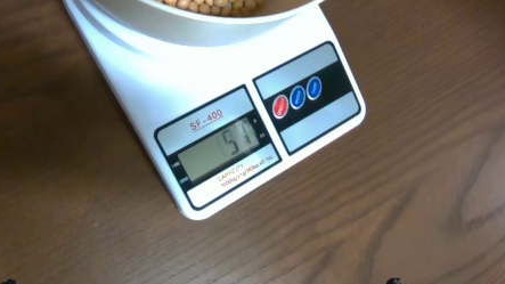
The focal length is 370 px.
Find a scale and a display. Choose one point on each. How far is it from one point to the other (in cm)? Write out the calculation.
Scale: at (236, 107), depth ≈ 23.2 cm
Display: at (231, 143), depth ≈ 23.1 cm
Gap across the image ≈ 2.2 cm
Depth gap = 23.2 - 23.1 = 0.1 cm
Total distance = sqrt(gap across the image^2 + depth gap^2) = sqrt(2.2^2 + 0.1^2) = 2.2 cm
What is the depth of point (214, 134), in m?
0.227
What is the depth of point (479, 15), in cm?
31.9
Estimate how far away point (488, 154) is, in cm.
30.3
